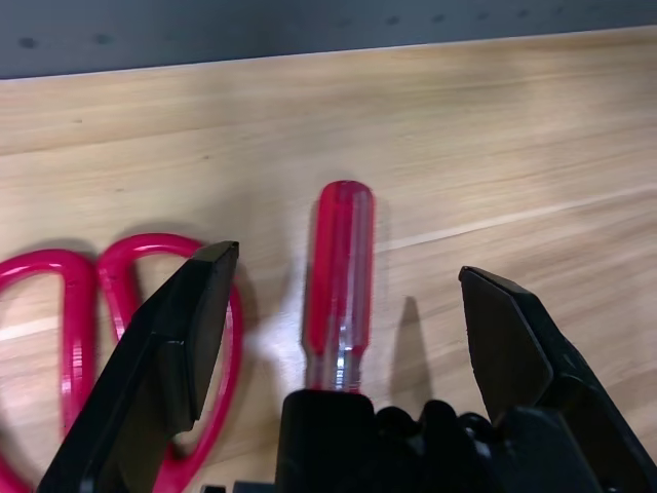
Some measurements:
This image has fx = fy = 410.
Checking: how far is the spot at pixel [593, 417] from the spot at pixel [570, 80] (centimeters)? -> It comes to 18.1cm.
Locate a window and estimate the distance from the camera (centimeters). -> I can't answer that: there isn't a window in the photo.
What's the straight distance from the red-handled scissors near [72, 328] over to the spot at pixel [447, 357] (centimeters)? -> About 13.0cm.
